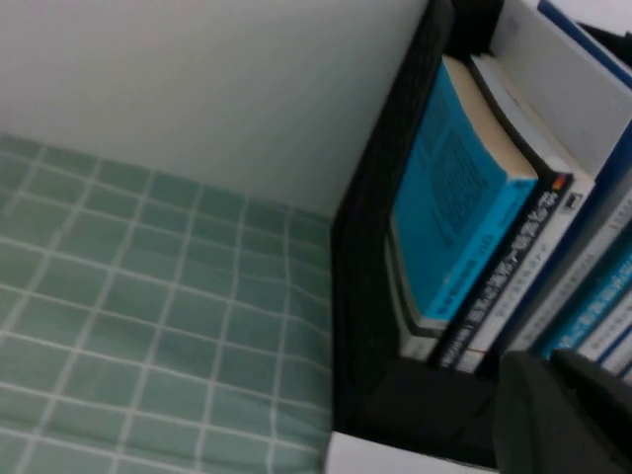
Estimate the distance between the camera and the point at (377,89). [centimeters]
The point at (377,89) sits about 58.6 centimetres away.
distance camera the point at (306,79)
[centimeters]
57.6 centimetres or so.
Can you tell how far the point at (162,67) is from the camera in centimeters?
56.0 centimetres.
The point at (511,433) or the point at (212,310): which one is farther away from the camera?
I'd go with the point at (212,310).
I'd like the distance from the camera to the point at (592,92). [centimeters]
33.8 centimetres from the camera.
what is distance of the point at (403,304) to the camera
[centimeters]
It's about 40.7 centimetres away.
Estimate the real-world distance between the point at (592,92) and the point at (403,304). [centimeters]
About 17.3 centimetres.
Using depth, how far is the point at (511,433) from the point at (212,310) in centimeters?
roughly 41.9 centimetres
